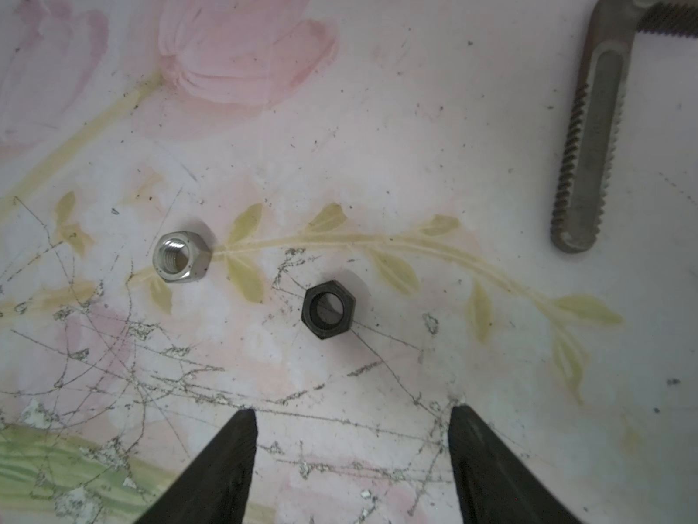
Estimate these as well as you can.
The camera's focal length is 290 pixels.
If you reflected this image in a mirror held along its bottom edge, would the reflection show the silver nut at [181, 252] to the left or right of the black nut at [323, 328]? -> left
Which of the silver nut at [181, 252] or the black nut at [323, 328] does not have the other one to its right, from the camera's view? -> the black nut
